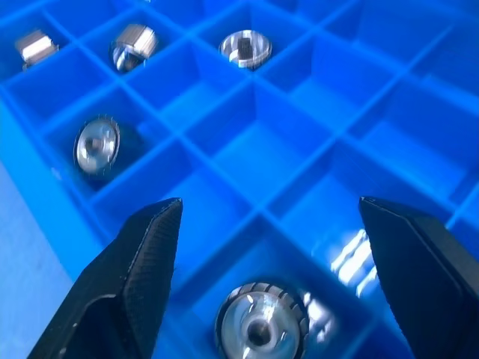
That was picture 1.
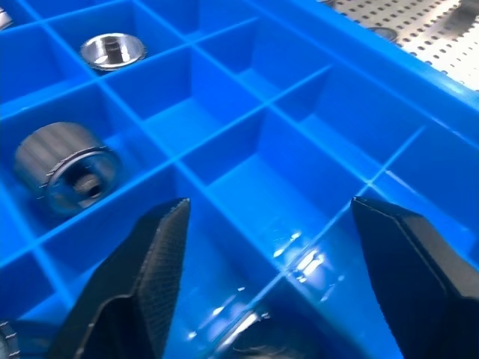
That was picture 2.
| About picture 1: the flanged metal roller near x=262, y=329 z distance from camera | 11.0 centimeters |
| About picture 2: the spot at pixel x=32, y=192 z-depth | 12.3 centimeters |
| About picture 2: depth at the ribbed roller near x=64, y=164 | 11.9 centimeters |
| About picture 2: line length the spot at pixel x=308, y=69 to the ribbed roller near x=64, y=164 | 14.0 centimeters |
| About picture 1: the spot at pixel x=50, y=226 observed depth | 11.0 centimeters |
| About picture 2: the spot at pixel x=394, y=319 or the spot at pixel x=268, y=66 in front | The spot at pixel x=394, y=319 |
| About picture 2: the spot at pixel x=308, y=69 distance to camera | 17.6 centimeters |
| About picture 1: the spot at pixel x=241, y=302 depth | 11.5 centimeters |
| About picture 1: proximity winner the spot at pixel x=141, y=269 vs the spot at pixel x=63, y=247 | The spot at pixel x=141, y=269 |
